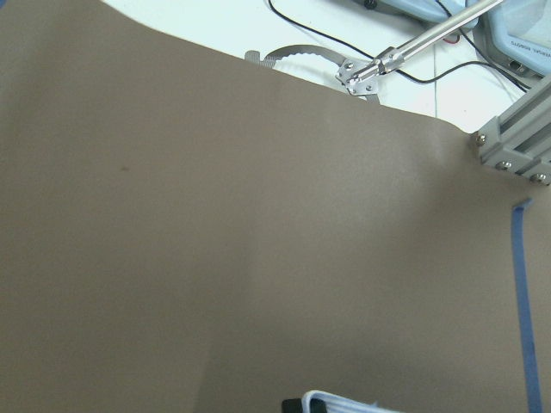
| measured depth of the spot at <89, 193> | 230 millimeters |
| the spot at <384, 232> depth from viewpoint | 270 millimeters |
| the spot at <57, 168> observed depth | 232 millimeters |
